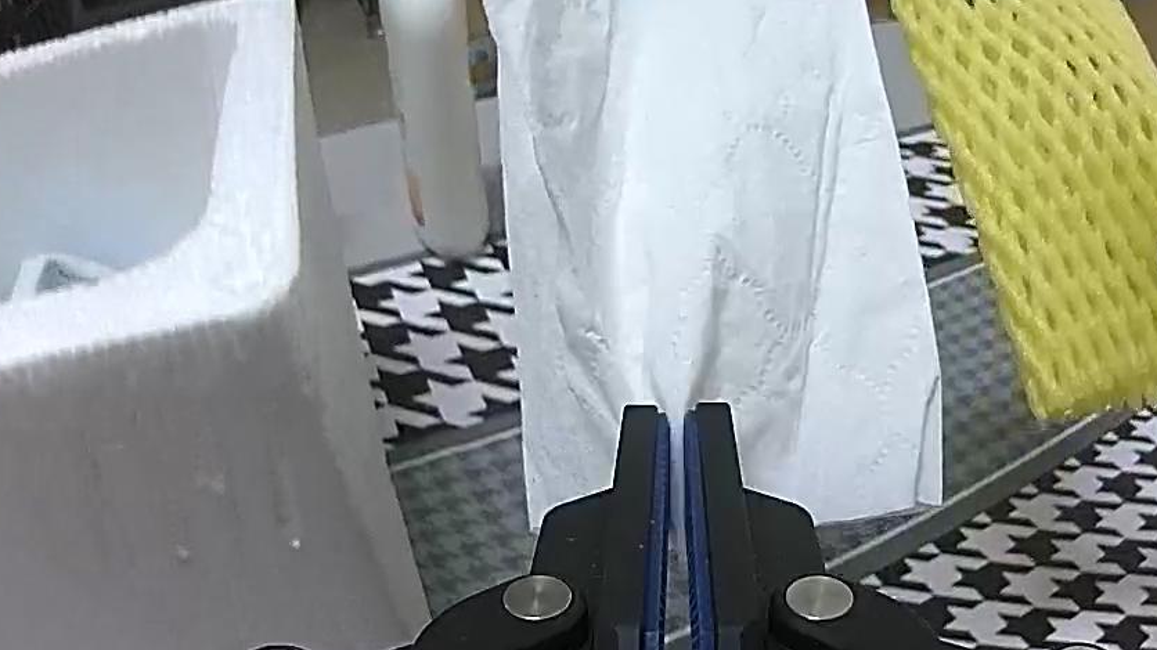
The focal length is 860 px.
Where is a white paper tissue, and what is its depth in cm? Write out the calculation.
Location: (714, 215)
Edge pixels: (508, 257), (913, 223)
Size in the image = sqrt((913 - 508)^2 + (257 - 223)^2) = 406 px
Actual size ≈ 7.0 cm
Distance from the camera = focal length * actual size / size in the image = 860 * 7.0 / 406 = 14.8 cm
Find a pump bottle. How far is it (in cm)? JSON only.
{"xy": [425, 90], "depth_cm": 35.3}
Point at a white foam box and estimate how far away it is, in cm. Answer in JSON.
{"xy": [17, 353], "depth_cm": 10.0}
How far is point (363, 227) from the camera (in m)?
0.419
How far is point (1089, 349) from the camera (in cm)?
15.8
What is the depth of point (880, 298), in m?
0.142
